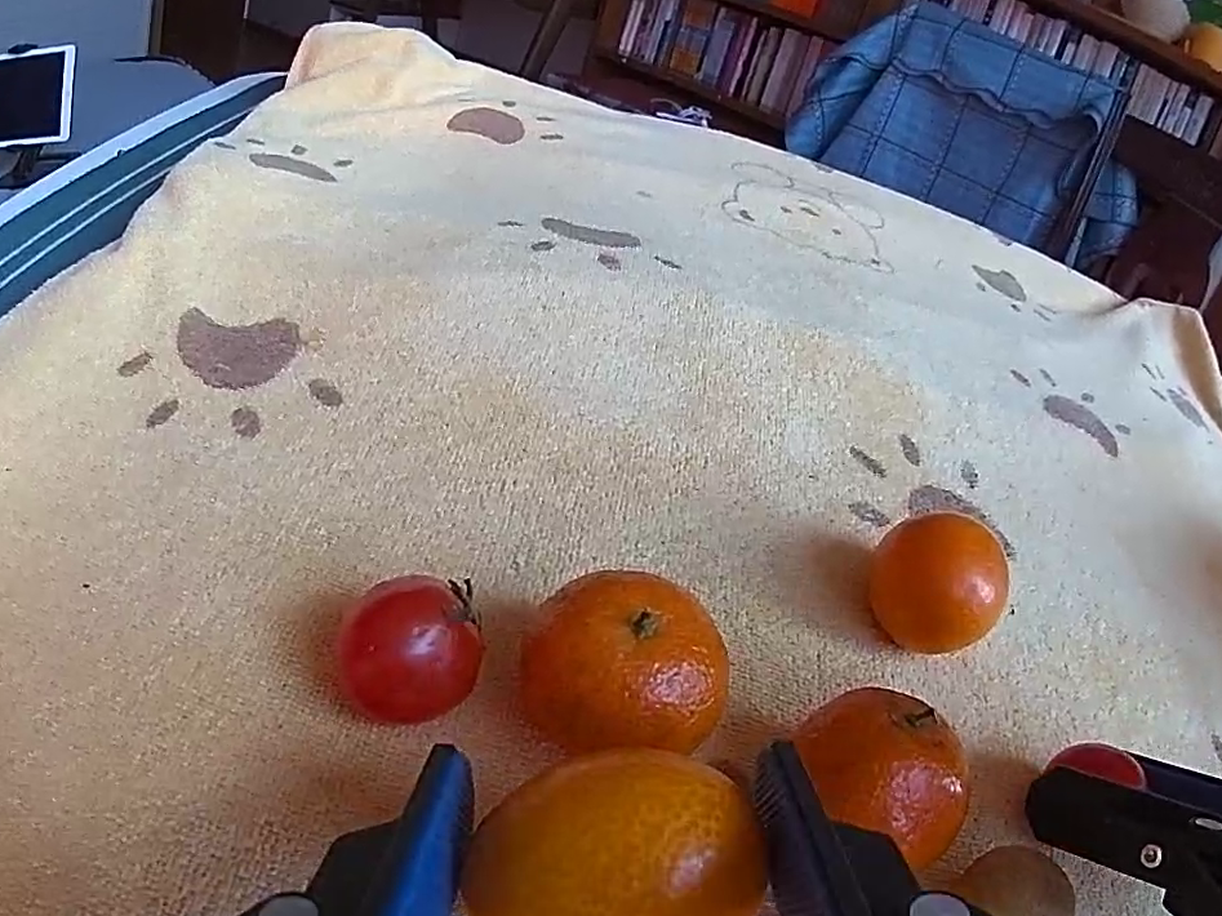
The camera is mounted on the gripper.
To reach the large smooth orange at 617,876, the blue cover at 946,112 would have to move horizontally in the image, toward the left.
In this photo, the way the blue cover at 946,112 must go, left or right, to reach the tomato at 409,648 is left.
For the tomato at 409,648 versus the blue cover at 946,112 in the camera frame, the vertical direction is down.
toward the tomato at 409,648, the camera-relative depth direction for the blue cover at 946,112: closer
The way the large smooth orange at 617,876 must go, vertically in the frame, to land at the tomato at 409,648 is up.
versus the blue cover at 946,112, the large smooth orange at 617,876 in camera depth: closer
